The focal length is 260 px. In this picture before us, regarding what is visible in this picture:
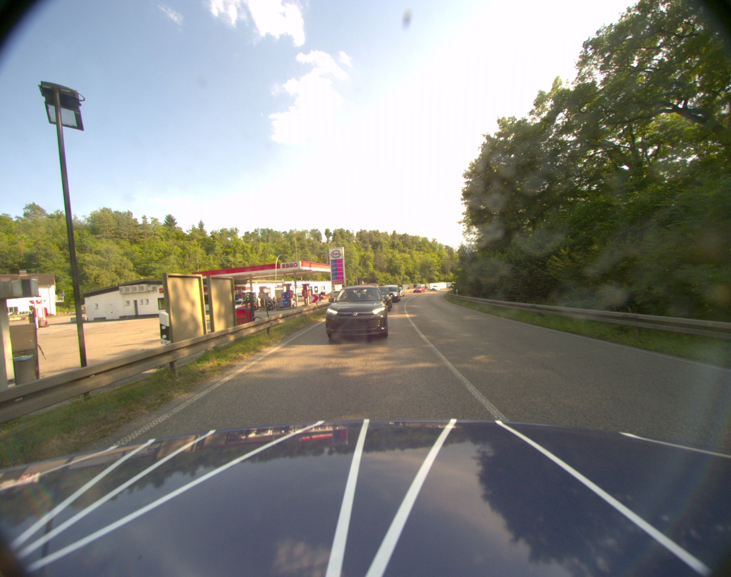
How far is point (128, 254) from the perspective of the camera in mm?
76507

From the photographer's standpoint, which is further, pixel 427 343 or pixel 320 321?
pixel 320 321

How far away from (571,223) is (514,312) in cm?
926

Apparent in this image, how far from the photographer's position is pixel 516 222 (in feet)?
77.0

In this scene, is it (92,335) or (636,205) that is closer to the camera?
(636,205)

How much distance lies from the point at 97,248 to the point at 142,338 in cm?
9408

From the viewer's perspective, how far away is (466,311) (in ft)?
55.1

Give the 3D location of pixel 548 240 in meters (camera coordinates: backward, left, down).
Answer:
(-15.26, -10.82, -3.03)

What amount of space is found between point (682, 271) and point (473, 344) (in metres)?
6.27

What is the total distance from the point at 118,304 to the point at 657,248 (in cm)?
4827

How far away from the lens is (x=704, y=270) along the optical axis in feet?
22.1

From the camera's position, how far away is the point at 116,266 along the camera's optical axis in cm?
6264

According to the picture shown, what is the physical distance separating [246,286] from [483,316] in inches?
1511

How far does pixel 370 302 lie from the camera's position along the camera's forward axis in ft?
30.4

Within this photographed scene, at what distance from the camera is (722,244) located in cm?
648

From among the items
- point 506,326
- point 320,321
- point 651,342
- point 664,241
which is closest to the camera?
point 651,342

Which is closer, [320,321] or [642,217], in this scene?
[320,321]

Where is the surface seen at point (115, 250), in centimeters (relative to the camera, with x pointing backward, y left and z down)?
(-6343, 6209, -998)

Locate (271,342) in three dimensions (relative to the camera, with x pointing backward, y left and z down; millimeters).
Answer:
(-8001, 2983, 1595)

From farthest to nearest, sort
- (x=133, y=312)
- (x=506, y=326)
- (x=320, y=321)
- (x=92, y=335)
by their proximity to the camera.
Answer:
(x=133, y=312)
(x=92, y=335)
(x=320, y=321)
(x=506, y=326)

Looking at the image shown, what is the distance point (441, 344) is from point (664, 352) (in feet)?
15.2

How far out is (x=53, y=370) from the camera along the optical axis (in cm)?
833

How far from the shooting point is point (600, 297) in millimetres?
8955
